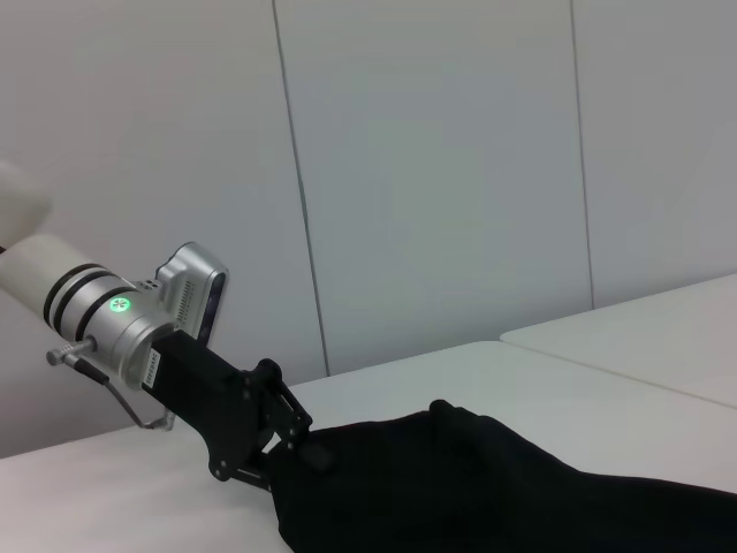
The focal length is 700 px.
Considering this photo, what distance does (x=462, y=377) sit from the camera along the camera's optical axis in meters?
0.75

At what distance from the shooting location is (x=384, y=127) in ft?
2.84

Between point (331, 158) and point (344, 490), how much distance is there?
472mm

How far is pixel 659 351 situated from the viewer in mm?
743

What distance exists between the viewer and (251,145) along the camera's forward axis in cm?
80.8

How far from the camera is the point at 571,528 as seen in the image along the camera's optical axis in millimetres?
401

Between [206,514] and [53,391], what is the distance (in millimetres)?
344

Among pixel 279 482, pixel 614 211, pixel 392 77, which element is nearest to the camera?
pixel 279 482

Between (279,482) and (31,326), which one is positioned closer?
(279,482)

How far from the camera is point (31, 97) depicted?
2.363 ft

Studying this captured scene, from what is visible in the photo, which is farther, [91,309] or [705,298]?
[705,298]

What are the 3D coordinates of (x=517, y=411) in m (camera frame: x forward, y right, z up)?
(0.624, 0.126, -0.119)

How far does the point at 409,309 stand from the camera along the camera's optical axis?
2.986ft

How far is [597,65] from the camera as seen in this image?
0.96 m

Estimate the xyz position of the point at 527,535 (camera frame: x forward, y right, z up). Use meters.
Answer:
(0.402, 0.087, -0.147)

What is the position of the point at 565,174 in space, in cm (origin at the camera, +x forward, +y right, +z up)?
(97.0, 26.3, 14.4)

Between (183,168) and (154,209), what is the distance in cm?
5.5

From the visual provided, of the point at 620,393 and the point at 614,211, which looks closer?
the point at 620,393

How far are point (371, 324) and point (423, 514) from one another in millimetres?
463

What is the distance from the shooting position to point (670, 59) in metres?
1.00

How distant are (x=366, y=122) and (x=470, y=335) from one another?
12.50 inches

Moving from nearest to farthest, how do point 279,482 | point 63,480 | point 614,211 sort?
point 279,482, point 63,480, point 614,211

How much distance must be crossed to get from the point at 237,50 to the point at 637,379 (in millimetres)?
549
